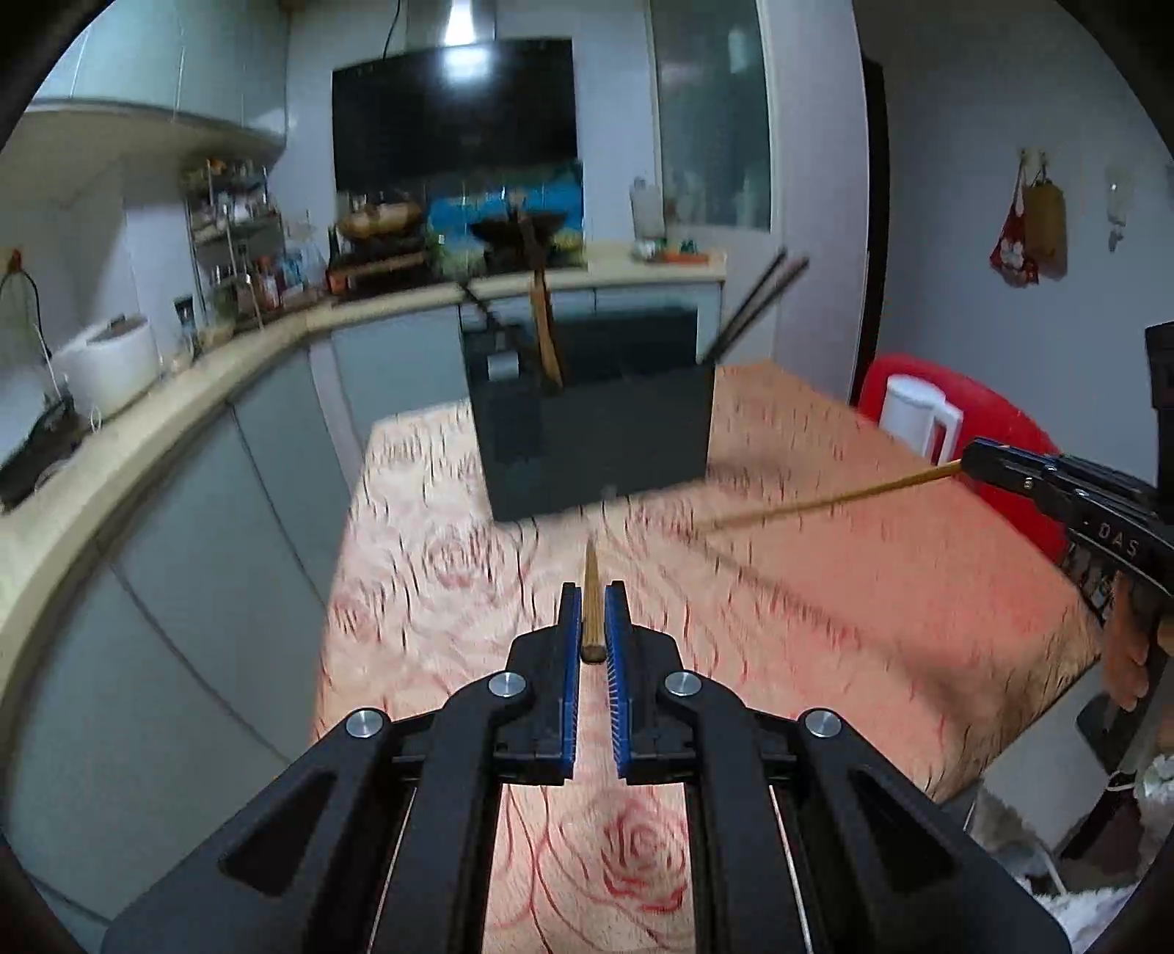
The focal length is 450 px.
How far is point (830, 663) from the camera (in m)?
0.25
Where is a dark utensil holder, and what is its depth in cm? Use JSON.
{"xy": [625, 428], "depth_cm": 37.8}
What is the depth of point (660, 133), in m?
1.32
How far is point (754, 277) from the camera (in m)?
1.03
